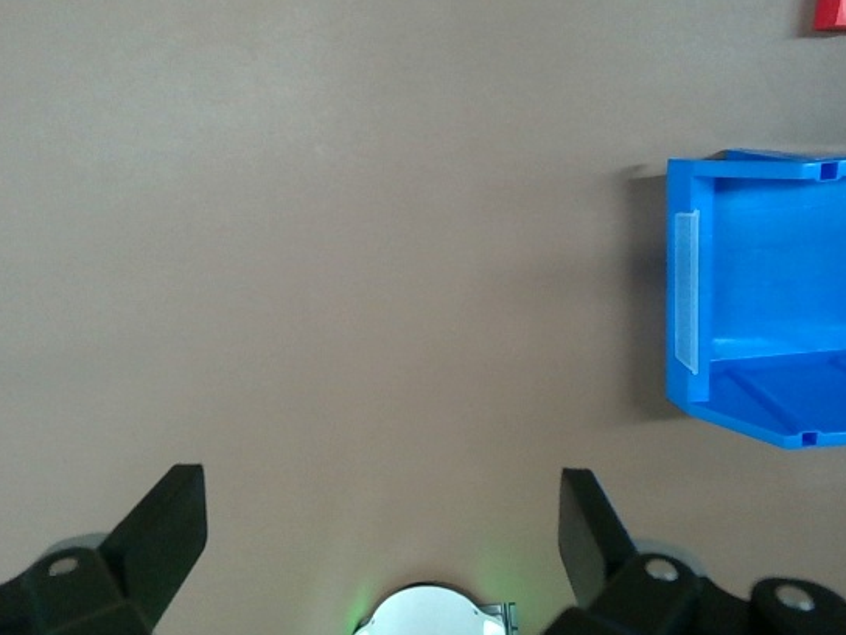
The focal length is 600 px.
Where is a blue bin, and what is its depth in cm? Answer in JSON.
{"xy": [792, 271], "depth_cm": 60.6}
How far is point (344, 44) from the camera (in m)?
0.56
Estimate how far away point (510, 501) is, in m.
0.68
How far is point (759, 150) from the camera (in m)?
0.57
